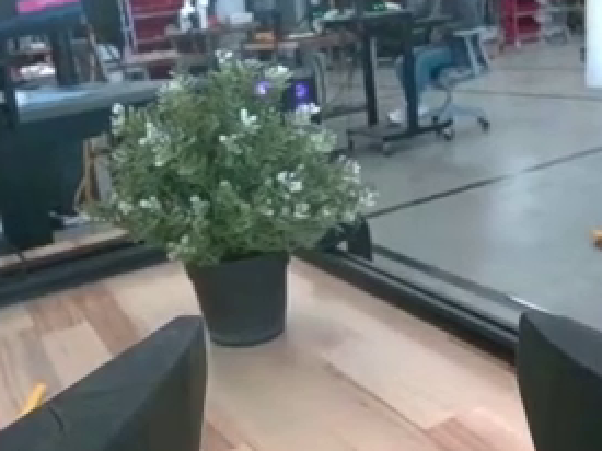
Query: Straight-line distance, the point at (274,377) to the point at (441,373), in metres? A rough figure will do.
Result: Just about 0.12 m.
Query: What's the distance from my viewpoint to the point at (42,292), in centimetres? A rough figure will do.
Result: Roughly 74 cm.
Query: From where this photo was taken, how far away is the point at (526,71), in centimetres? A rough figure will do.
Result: About 575 cm from the camera.
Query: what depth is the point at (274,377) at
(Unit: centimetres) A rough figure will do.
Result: I'd say 51 cm.
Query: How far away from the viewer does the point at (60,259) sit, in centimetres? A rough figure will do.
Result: Depth: 80 cm.
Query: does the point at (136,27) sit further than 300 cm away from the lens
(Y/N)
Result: Y.
